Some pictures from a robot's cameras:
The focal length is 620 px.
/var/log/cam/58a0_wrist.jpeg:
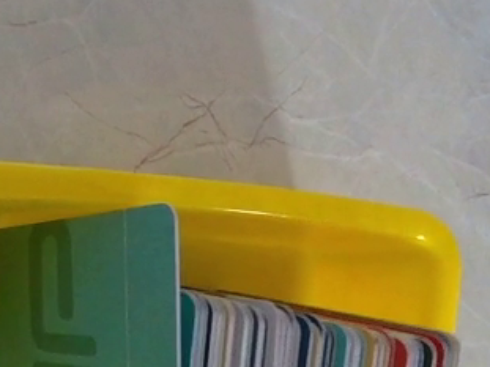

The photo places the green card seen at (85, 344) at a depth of 4 inches.
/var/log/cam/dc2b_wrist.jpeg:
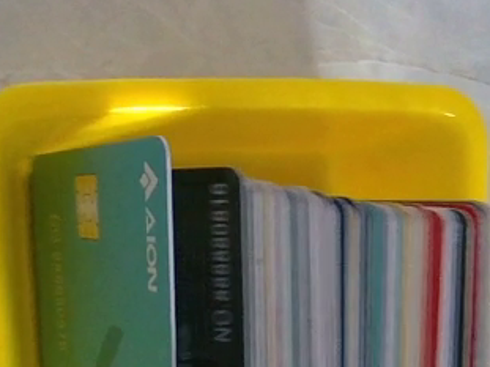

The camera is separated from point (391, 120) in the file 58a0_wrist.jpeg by 6 inches.
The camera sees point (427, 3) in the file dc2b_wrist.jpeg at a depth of 7 inches.
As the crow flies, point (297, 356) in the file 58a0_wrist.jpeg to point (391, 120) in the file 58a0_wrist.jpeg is 3 inches.
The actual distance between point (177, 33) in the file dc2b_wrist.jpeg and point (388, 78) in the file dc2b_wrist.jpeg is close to 2 inches.
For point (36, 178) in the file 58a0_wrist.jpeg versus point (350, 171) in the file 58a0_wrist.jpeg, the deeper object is point (350, 171) in the file 58a0_wrist.jpeg.
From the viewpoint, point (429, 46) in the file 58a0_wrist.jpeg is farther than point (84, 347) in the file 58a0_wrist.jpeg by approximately 3 inches.
